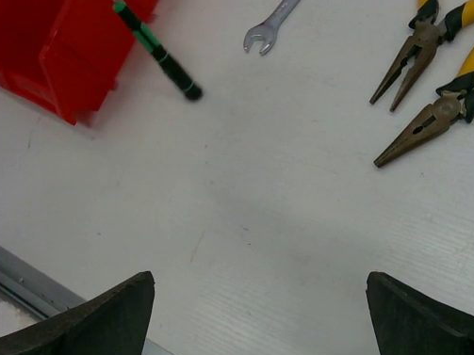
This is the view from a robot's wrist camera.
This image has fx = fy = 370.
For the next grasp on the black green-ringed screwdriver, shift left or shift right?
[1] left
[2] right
[1] left
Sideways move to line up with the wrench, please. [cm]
0.7 centimetres to the right
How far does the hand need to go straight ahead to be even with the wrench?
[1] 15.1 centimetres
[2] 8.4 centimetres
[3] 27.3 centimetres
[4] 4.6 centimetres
[3] 27.3 centimetres
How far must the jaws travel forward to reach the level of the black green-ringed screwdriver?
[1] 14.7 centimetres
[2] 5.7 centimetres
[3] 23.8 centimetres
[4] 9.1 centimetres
[3] 23.8 centimetres
